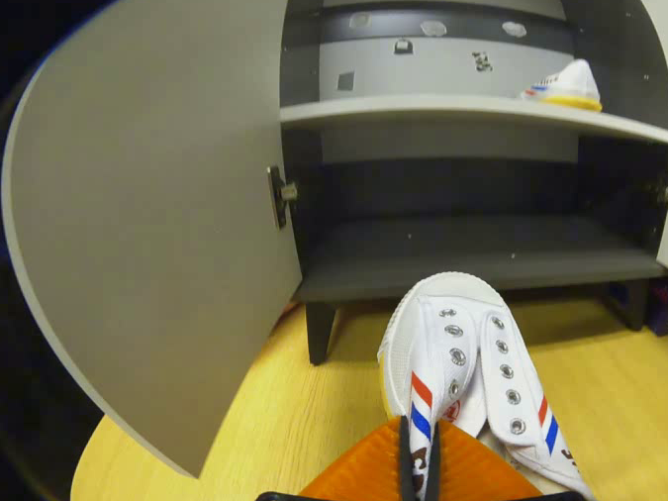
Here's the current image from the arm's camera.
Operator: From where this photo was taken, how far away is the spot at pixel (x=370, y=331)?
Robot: Estimated at 40.5 cm.
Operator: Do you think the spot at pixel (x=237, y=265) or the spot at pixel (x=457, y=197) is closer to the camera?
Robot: It's the spot at pixel (x=237, y=265).
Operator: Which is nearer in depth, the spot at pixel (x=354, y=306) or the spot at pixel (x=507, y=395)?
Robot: The spot at pixel (x=507, y=395) is the nearer one.
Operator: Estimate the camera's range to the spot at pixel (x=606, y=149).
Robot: Roughly 33.8 cm.
